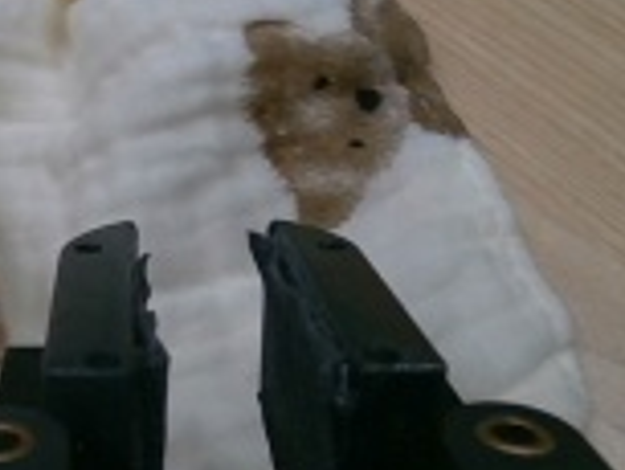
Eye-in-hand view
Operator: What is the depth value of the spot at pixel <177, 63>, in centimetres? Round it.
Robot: Roughly 15cm.
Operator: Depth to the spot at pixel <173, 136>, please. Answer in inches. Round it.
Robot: Its depth is about 6in.
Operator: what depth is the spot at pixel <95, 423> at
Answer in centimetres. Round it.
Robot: The depth is 7cm.
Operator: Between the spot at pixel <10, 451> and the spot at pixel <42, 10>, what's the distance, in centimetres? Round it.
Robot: Just about 11cm.
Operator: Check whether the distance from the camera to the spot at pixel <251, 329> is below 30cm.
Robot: Yes
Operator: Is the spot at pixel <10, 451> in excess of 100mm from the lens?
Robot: No
